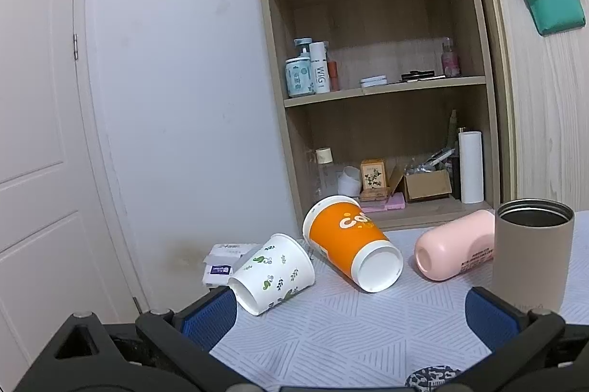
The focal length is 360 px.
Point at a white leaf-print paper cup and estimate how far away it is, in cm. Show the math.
Location: (273, 273)
Opposite edges: (257, 250), (285, 299)
Apparent span = sqrt((285 - 257)^2 + (299 - 250)^2) = 56 px
Physical span ≈ 6.2 cm
Distance from the camera = focal length * physical span / apparent span = 360 * 6.2 / 56 = 39.9 cm
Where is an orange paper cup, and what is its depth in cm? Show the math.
Location: (352, 244)
Opposite edges: (333, 265), (375, 224)
Apparent span = sqrt((375 - 333)^2 + (265 - 224)^2) = 59 px
Physical span ≈ 6.9 cm
Distance from the camera = focal length * physical span / apparent span = 360 * 6.9 / 59 = 42.1 cm
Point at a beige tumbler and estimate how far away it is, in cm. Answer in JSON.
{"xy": [532, 258], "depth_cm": 26.7}
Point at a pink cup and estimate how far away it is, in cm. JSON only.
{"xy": [455, 251], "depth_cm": 37.7}
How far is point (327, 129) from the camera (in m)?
1.04
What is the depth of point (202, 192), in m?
1.24
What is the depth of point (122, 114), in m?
1.16
